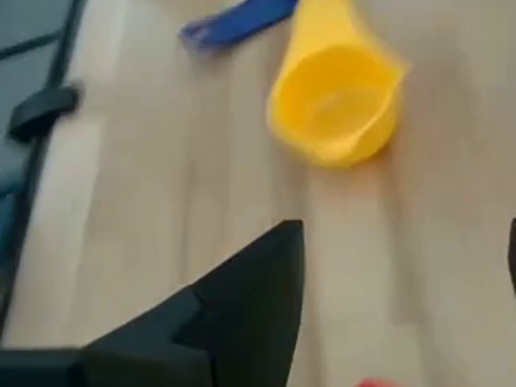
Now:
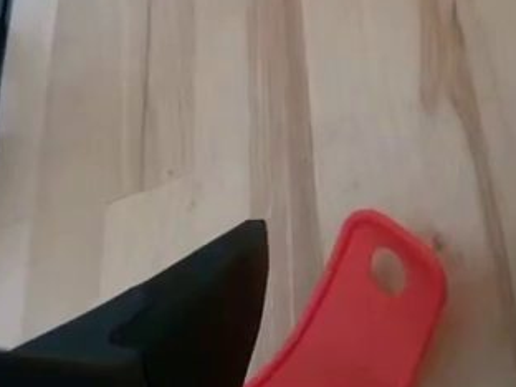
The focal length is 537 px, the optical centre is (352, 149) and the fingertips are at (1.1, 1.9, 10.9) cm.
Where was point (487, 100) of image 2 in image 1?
[433, 323]
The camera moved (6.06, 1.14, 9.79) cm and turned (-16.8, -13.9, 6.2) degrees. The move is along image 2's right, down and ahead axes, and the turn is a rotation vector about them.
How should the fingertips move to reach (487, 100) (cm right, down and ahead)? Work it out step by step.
Match in image 1: (433, 323)
Lens distortion: small
Without the rotation = (433, 323) rotated by (16.8, 13.9, -6.2) degrees = (578, 149)
Parallax in x = 578 − 487 = 91 px
Pixels from centre = 578 − 352 = 226 px
Depth = (focal length × move right − pixels from centre × move ahead) / parallax = (537 × 6.06 − 226 × 9.79) / 91 = (3254.22 − 2212.54) / 91 = 1041.68 / 91 = 11.4 cm
Right of the camera = (x − centre x) × depth / focal length = (487 − 352) × 11.4 / 537 = 2.9 cm
Down from the camera = (y − centre y) × depth / focal length = (100 − 149) × 11.4 / 537 = -1.0 cm
From the fingertips = (right, down, depth) − fingertips = (2.9, -1.0, 11.4) − (1.1, 1.9, 10.9) = (1.8, -2.9, 0.5) cm
Would closing now pinch that exact spot? no
